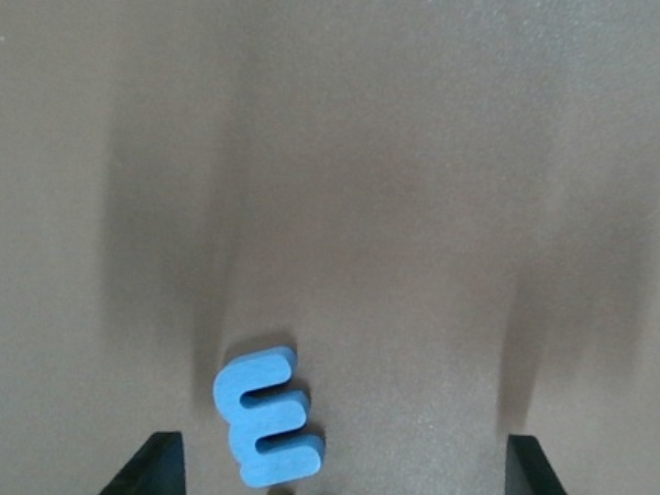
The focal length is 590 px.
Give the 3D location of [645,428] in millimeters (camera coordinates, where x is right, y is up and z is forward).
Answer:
(87, -50, 154)

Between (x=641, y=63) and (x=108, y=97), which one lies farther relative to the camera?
(x=108, y=97)

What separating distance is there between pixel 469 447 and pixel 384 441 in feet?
0.079

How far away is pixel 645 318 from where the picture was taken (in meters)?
0.150

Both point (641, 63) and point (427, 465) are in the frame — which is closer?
point (641, 63)

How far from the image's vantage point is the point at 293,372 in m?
0.166

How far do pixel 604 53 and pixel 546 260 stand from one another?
5.5 cm

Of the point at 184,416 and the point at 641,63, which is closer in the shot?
the point at 641,63

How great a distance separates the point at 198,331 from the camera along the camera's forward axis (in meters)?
0.171

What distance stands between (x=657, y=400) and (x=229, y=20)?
15.4 cm

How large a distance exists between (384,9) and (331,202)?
0.171ft

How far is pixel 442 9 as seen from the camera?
14.9cm

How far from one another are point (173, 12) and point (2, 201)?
0.240ft

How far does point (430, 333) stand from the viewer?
0.526ft

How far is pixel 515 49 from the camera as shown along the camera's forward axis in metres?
0.147

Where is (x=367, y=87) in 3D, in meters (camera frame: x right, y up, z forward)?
(0.010, 0.042, 0.155)

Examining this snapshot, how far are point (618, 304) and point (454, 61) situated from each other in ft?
0.255

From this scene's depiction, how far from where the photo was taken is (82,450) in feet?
0.598

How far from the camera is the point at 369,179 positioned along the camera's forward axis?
0.518 feet

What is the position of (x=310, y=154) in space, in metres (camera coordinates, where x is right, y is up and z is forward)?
(-0.005, 0.025, 0.160)

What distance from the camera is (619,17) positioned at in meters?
0.142
